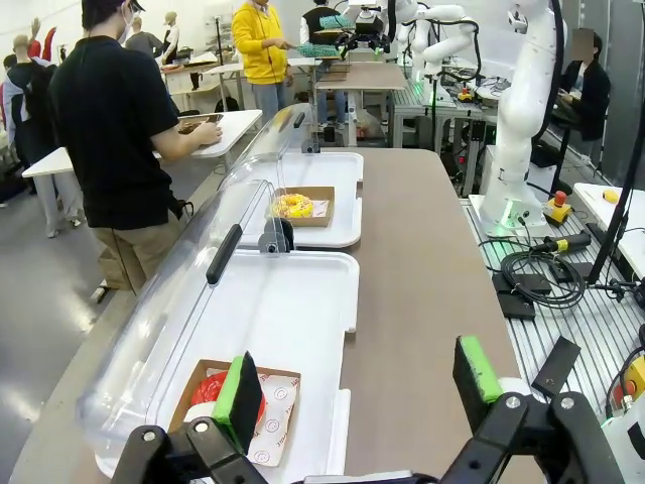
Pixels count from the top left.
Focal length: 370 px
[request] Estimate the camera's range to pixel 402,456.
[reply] 372 millimeters
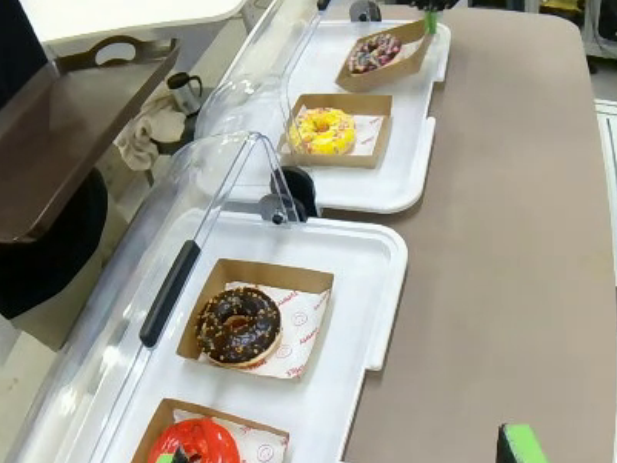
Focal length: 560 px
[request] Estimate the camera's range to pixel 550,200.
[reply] 657 millimeters
